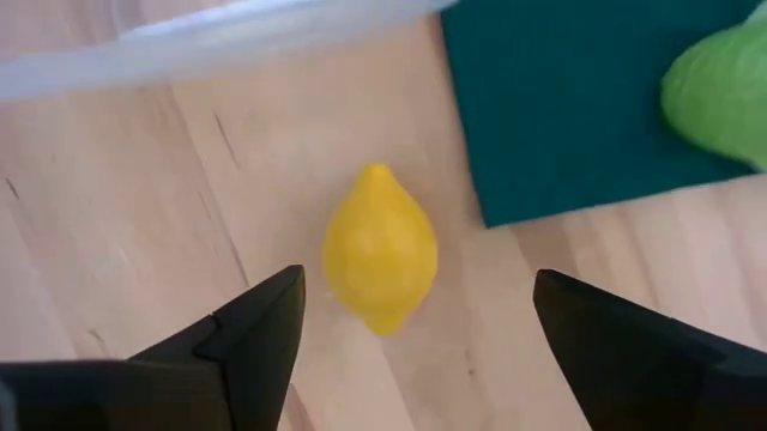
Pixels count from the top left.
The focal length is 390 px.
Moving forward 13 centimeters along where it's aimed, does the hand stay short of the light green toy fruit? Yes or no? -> No
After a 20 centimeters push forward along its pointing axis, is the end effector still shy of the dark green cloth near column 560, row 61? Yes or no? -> No
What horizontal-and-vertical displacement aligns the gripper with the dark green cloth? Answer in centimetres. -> 6 centimeters to the right, 6 centimeters up
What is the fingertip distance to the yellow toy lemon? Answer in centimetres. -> 3 centimeters
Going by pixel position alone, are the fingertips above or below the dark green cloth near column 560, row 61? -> Below
